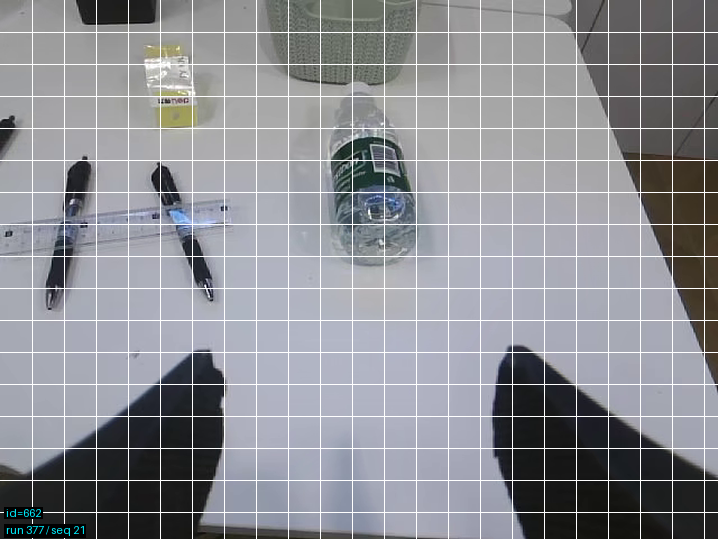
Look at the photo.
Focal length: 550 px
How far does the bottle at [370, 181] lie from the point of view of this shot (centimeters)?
It's roughly 39.2 cm from the lens.
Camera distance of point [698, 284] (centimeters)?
I'd say 134.0 cm.
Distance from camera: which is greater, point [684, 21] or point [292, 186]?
Probably point [684, 21].
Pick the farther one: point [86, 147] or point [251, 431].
Farther: point [86, 147]
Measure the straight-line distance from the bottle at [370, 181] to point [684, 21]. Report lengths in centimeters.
I'd say 126.4 cm.
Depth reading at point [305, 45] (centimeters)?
I'd say 51.6 cm.
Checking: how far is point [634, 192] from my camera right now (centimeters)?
Close to 49.2 cm.
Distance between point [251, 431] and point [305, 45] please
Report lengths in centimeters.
Roughly 35.2 cm.
